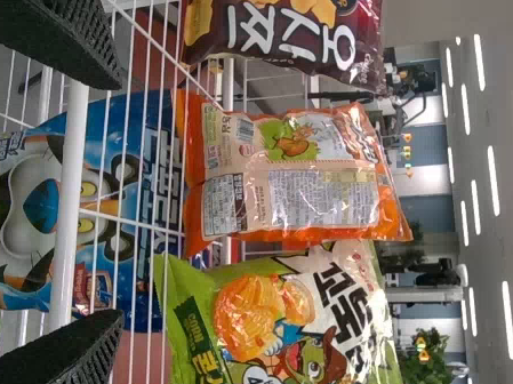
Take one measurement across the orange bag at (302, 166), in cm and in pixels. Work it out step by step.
Physical span: about 20.4 cm
Edge pixels: (186, 175), (385, 161)
Apparent span = sqrt((385 - 186)^2 + (175 - 161)^2) = 199 px
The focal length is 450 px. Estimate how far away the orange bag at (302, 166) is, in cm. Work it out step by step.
Distance from the camera = focal length * physical span / apparent span = 450 * 20.4 / 199 = 46.1 cm
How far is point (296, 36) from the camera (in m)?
0.46
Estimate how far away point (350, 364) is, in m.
0.42
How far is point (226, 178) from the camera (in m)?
0.40
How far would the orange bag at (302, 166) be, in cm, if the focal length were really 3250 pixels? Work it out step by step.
Distance from the camera = focal length * physical span / apparent span = 3250 * 20.4 / 199 = 333.2 cm
